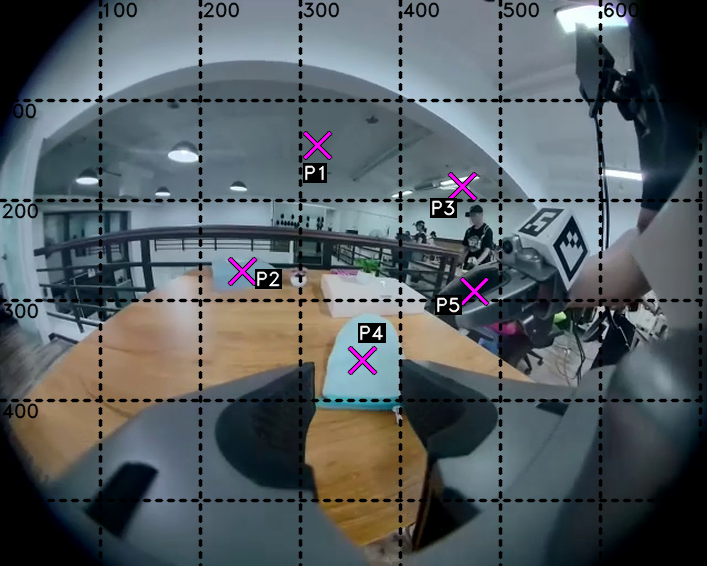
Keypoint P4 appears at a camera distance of 0.27 m.
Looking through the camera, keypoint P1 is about 3.78 m away.
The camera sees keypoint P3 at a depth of 3.65 m.
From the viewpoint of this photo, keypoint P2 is 0.56 m away.
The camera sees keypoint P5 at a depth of 0.20 m.
